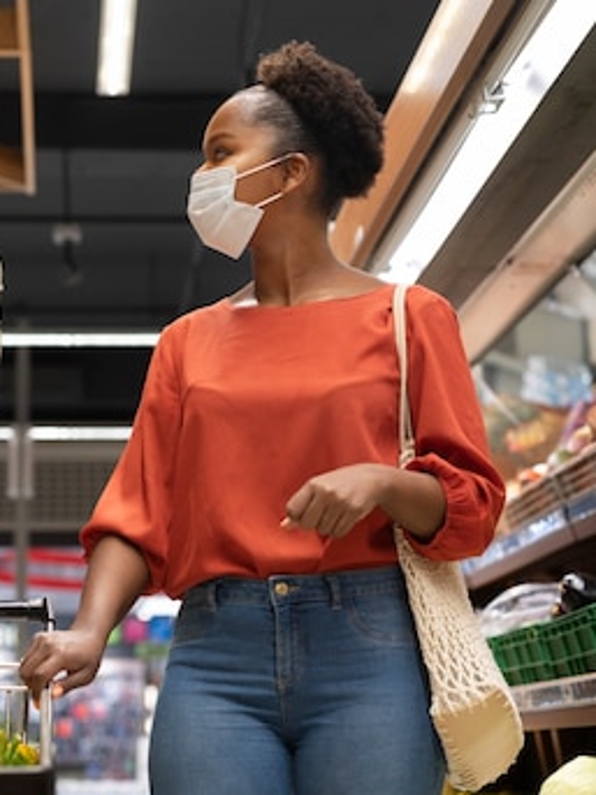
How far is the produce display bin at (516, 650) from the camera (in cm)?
392.9
